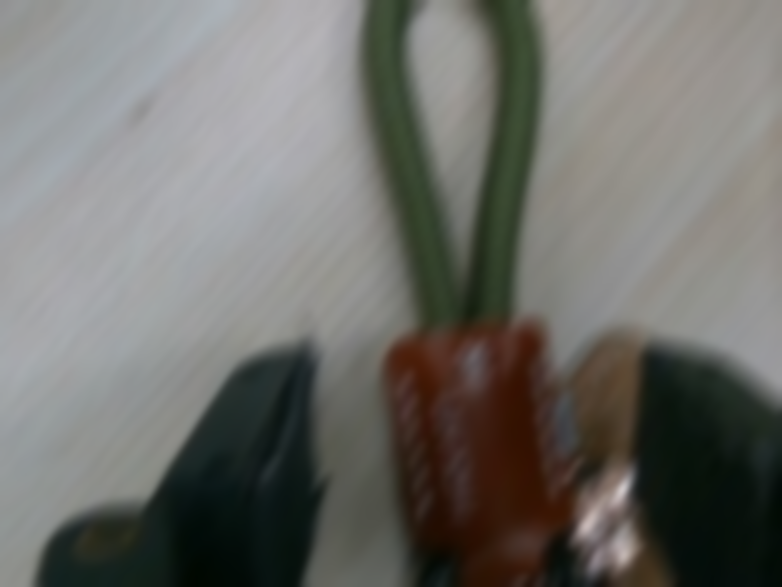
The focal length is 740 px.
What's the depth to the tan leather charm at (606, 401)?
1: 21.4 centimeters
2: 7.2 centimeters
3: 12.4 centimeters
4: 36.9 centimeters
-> 3
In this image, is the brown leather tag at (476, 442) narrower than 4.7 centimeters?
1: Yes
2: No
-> 1
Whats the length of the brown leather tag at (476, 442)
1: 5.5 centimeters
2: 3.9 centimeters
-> 2
